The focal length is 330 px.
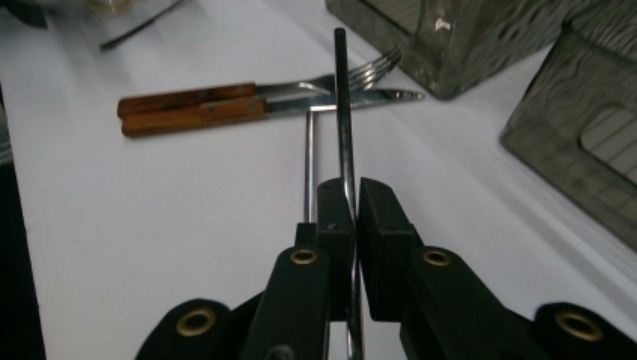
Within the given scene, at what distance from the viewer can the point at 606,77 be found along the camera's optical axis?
0.14m

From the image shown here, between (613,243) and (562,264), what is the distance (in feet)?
0.10

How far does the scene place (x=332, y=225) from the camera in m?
0.08

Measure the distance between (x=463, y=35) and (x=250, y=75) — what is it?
5.87 inches

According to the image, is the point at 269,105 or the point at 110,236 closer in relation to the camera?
the point at 110,236

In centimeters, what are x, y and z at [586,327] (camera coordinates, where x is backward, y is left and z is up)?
(-5.3, -4.4, -2.4)

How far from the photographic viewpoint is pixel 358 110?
0.730 feet

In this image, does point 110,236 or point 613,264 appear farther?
point 110,236

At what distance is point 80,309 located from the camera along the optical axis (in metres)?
0.16

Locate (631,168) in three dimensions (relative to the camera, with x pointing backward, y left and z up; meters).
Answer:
(-0.147, -0.142, 0.005)

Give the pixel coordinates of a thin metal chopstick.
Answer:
(343, 105)

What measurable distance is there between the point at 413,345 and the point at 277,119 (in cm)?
18.0

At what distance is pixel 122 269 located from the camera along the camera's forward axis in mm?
173

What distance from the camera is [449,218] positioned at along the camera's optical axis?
0.580ft

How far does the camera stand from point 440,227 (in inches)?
6.86

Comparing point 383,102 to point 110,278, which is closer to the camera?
point 110,278

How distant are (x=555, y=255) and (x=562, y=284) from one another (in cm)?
1.4

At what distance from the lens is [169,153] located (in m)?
0.21
